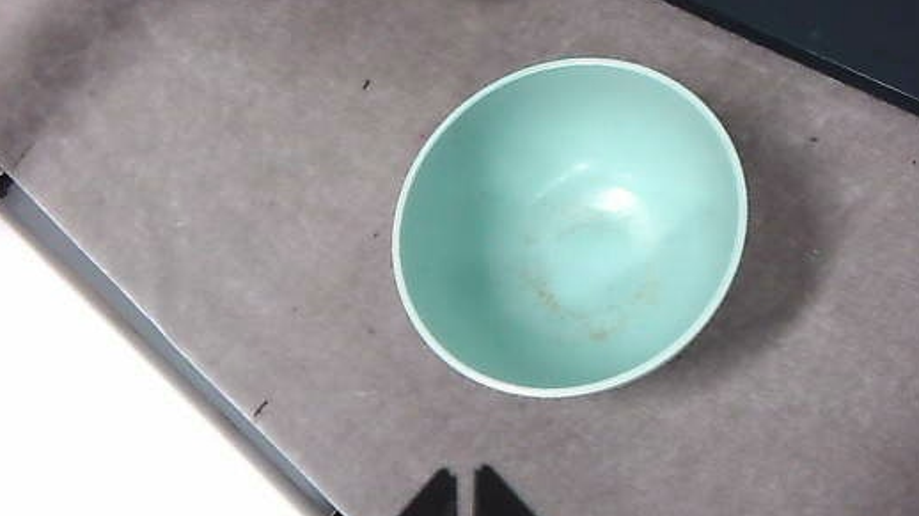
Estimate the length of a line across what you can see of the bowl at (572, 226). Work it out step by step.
True size ~ 12.2 cm
Edges: (392, 228), (746, 228)
Size in pixels = 746 - 392 = 354 px
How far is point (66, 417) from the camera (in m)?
0.38
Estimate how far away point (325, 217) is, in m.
0.37
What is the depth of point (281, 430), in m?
0.34
